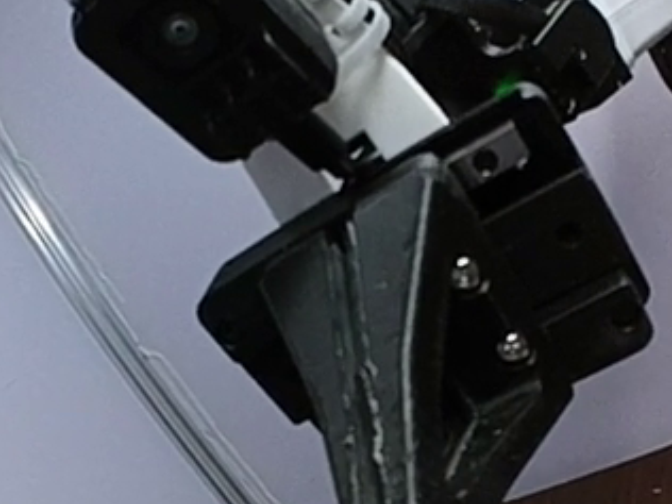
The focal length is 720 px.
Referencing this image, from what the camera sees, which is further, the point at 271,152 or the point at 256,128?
the point at 271,152

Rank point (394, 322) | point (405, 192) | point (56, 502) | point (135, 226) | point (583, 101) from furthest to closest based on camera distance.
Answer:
1. point (135, 226)
2. point (56, 502)
3. point (583, 101)
4. point (405, 192)
5. point (394, 322)

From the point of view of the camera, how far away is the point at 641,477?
0.652 metres

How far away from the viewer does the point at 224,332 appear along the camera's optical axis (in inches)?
6.91

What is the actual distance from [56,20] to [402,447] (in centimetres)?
85.6

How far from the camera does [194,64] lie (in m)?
0.137

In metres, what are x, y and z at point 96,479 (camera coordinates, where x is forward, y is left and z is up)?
(0.849, 0.309, -0.284)

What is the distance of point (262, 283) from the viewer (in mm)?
160

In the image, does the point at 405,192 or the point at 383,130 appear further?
the point at 383,130

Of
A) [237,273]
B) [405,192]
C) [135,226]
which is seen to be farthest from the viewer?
[135,226]

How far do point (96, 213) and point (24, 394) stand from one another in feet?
0.821

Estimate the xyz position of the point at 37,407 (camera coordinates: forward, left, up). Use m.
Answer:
(0.832, 0.377, -0.188)

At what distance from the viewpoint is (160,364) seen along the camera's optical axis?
96.4 centimetres

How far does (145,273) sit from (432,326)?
831 millimetres

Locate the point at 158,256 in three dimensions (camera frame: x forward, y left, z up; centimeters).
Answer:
(89.3, 22.6, -0.4)

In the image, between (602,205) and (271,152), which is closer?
(602,205)

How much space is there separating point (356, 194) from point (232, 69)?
42 millimetres

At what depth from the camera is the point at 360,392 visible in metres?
0.121

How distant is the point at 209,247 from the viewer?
85.8cm

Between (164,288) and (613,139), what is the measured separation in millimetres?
578

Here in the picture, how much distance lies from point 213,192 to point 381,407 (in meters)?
0.734

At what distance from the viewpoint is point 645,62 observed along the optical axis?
22.84 inches

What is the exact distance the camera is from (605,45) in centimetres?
26.6
